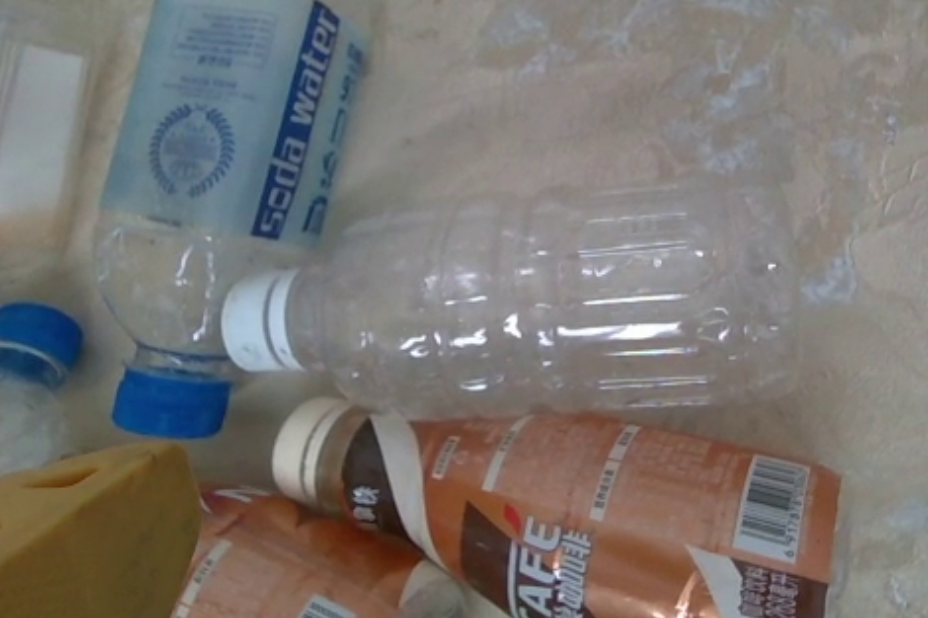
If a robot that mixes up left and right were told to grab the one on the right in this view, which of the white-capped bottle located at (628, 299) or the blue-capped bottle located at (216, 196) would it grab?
the blue-capped bottle
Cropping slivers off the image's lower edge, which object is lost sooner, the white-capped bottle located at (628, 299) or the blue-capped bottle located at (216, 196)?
the white-capped bottle
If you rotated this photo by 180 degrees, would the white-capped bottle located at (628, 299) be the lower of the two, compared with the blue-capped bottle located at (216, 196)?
no
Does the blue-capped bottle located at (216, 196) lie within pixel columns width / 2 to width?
no
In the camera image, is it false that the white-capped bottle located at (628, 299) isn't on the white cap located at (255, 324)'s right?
yes
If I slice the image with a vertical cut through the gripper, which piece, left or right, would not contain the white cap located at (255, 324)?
right
